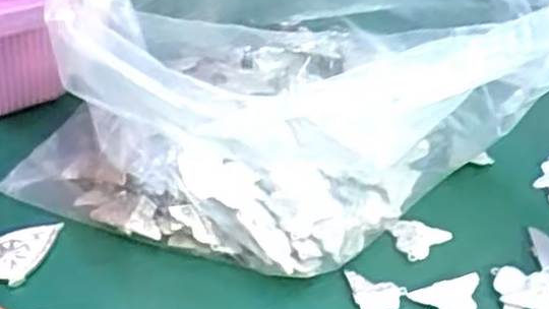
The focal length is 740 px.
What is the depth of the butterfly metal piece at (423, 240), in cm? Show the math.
Edges: (391, 236), (452, 236)
Real size ≈ 3.3 cm
Size in pixels = 452 - 391 = 61 px
Depth = focal length × real size / size in pixels = 740 × 3.3 / 61 = 40.0 cm
